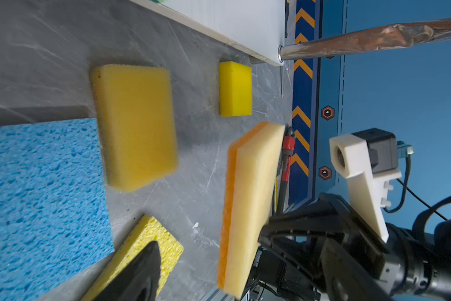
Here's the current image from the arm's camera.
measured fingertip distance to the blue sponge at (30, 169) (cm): 15.9
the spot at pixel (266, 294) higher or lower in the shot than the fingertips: lower
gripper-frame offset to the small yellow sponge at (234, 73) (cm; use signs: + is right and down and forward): -0.8, -2.0, 28.5
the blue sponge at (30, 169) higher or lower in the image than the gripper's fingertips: higher
